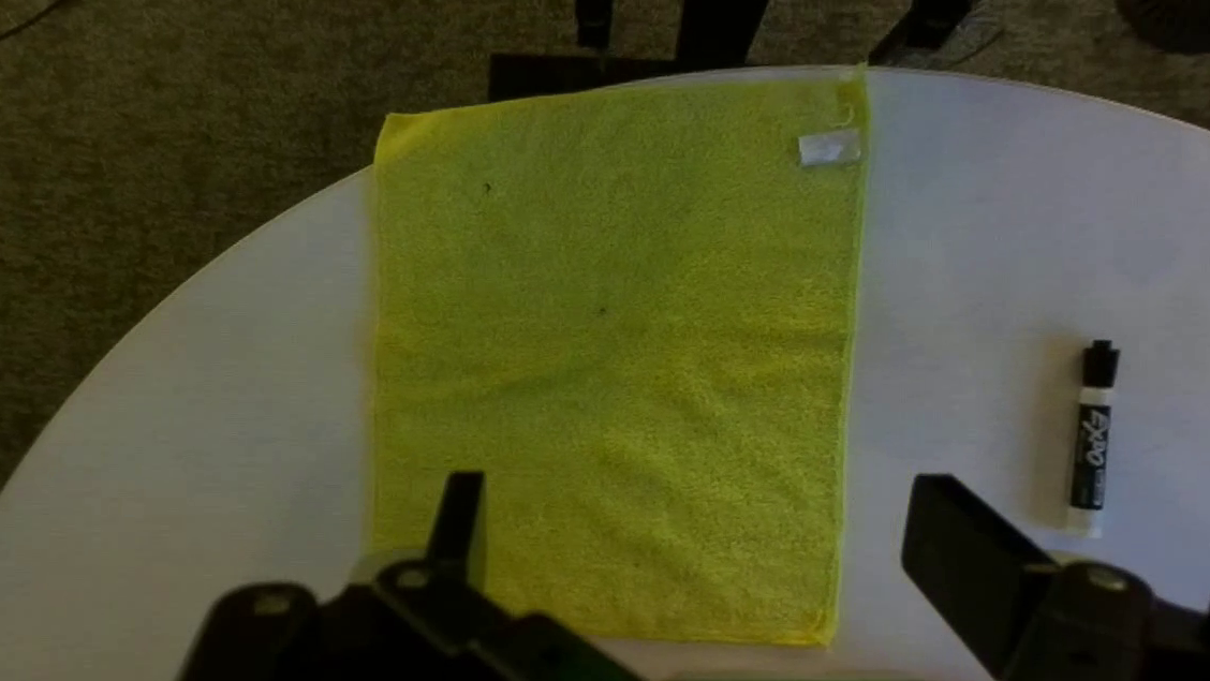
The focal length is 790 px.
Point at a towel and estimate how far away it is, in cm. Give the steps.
Pixel: (613, 321)
Edges: (369, 338), (850, 360)
Span in the image = √((850 - 369)² + (360 - 338)²) = 482 px
Real span ≈ 32.4 cm
Distance from the camera = focal length × real span / span in the image = 790 × 32.4 / 482 = 53.1 cm
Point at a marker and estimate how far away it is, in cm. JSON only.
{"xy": [1093, 441], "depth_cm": 49.0}
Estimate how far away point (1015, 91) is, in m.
0.475
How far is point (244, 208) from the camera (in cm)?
138.8
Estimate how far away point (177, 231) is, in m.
1.409
